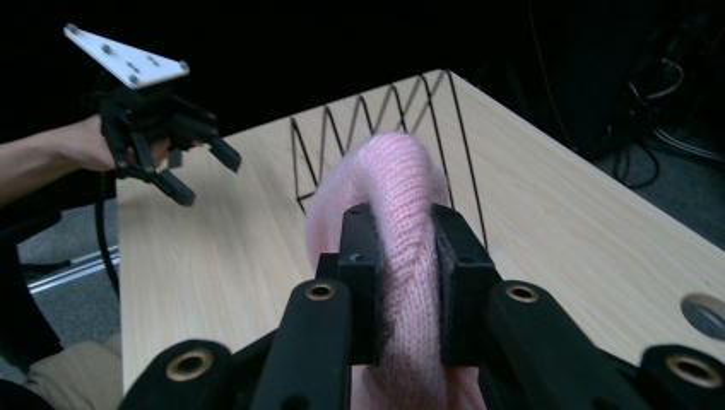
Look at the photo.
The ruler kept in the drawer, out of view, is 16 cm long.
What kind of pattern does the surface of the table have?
The table has a light wood-grain pattern.
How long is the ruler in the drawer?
The ruler in the drawer is 16 cm long.
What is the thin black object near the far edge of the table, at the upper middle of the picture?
It is a black wire rack.
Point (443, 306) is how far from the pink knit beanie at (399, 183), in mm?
31 millimetres.
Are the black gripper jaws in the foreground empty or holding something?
The jaws are holding a piece of pink knitted fabric.
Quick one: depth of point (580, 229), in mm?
431 millimetres.
